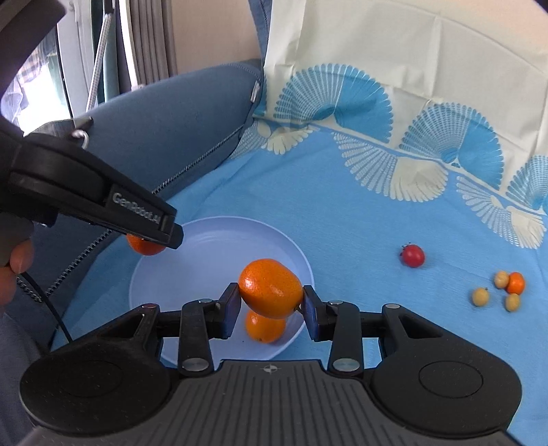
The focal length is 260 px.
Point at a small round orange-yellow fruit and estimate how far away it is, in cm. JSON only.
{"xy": [271, 290], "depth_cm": 12.1}
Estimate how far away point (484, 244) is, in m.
0.312
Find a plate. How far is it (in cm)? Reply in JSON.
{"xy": [218, 246], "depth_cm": 29.8}
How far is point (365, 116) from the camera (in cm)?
45.8
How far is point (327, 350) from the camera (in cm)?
21.9
